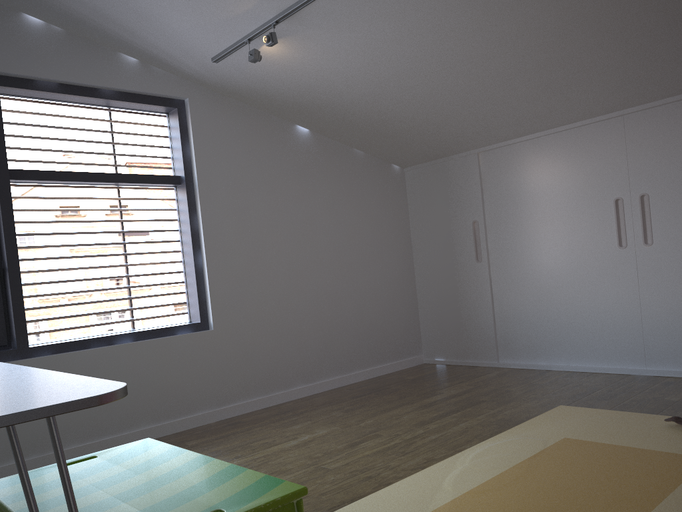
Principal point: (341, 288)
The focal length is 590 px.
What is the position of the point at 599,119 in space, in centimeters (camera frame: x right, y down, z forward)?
(175, -115, 399)

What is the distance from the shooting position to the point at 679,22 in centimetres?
291

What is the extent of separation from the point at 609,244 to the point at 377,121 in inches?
72.5

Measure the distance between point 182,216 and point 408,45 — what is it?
180 centimetres

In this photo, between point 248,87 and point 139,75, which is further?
point 248,87

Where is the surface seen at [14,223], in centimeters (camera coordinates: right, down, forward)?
(-182, -37, 329)

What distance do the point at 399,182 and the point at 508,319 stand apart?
1543 millimetres

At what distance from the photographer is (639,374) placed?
13.0ft

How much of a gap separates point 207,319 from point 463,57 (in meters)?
2.27

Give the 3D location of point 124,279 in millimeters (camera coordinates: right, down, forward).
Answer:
(-1359, -59, 3696)

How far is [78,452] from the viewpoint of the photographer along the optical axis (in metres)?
3.28

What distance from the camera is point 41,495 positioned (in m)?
1.43

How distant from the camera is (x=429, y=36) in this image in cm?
318

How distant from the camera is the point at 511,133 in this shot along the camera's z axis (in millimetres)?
4358

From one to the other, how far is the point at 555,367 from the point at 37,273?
3543mm

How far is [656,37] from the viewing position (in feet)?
9.98

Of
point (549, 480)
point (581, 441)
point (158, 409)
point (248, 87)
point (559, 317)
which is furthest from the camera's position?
point (559, 317)

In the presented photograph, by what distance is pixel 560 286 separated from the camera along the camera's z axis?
4338 mm

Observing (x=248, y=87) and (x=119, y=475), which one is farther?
(x=248, y=87)

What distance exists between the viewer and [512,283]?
15.2 ft

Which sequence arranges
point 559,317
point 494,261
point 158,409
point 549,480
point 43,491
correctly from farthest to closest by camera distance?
point 494,261 → point 559,317 → point 158,409 → point 549,480 → point 43,491

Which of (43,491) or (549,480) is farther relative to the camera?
(549,480)

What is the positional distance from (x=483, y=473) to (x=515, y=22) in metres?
2.21
